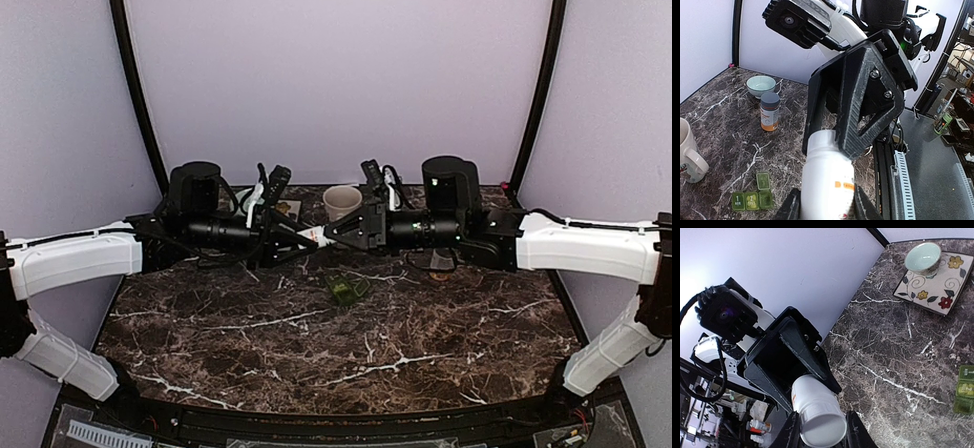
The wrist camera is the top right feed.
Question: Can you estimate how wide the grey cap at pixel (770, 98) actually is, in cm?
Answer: Around 5 cm, I'd say.

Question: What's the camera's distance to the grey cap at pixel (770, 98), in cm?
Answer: 40 cm, roughly.

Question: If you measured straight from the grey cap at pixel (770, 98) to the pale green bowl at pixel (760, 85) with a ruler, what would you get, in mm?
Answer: About 213 mm.

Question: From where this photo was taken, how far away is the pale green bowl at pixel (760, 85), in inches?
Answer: Estimated at 23 in.

